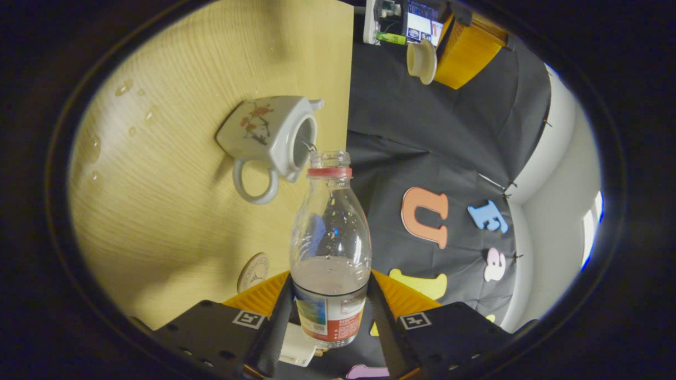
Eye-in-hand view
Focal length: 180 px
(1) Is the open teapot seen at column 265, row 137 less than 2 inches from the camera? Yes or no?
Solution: No
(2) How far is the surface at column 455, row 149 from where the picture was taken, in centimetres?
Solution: About 101.7 centimetres
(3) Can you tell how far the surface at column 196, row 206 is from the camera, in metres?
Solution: About 0.145 metres
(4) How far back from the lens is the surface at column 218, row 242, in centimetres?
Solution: About 19.1 centimetres
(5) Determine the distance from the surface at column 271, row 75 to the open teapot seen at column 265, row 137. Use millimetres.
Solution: About 133 millimetres
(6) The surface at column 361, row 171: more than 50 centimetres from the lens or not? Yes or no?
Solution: Yes
